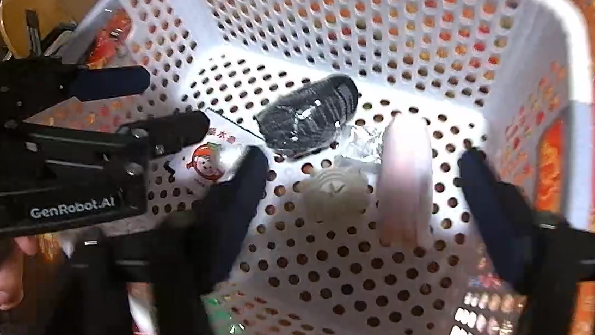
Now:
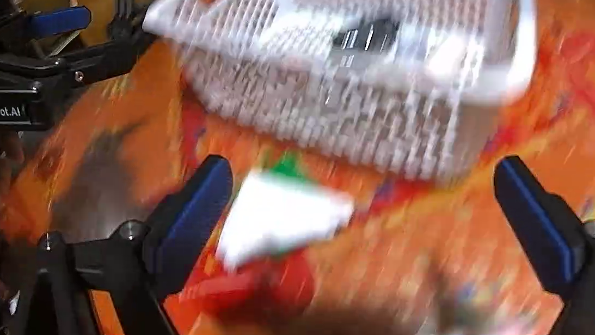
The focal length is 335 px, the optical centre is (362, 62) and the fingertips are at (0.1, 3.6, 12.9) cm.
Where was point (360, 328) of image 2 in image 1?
out of view
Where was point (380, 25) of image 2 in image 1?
[332, 90]
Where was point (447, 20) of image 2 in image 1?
[435, 74]
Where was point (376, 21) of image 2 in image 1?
[327, 83]
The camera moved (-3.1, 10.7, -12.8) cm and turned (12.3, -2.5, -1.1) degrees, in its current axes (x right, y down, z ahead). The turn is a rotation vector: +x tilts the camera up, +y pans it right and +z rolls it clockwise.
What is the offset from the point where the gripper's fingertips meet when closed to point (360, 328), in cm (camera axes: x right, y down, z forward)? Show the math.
In image 1: out of view, so can't triangulate
Estimated depth ≈ 16.6 cm
Right of the camera ≈ -0.2 cm
Down from the camera ≈ 17.2 cm
Offset = (right, down, depth) − fingertips = (-0.2, 17.2, 16.6) − (0.1, 3.6, 12.9) = (-0.3, 13.6, 3.7) cm
If I closed now, would that point be between the fingertips? no
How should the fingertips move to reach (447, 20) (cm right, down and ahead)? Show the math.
In image 1: (435, 74)
Lens distortion: small
Corrected for the turn = (435, 74) rotated by (-12.3, 2.5, 1.1) degrees = (452, 150)
Parallax in y = 150 − 20 = 130 px
Pixels from centre = 150 − 62 = 88 px
Depth = (focal length × move down − pixels from centre × move ahead) / parallax = (335 × 10.7 − 88 × (-12.8)) / 130 = (3584.5 − (-1126.4)) / 130 = 4710.9 / 130 = 36.2 cm
Right of the camera ≈ 9.4 cm
Down from the camera ≈ -4.7 cm
Offset = (right, down, depth) − fingertips = (9.4, -4.7, 36.2) − (0.1, 3.6, 12.9) = (9.3, -8.3, 23.3) cm
If I closed now, would that point be between the fingertips? no
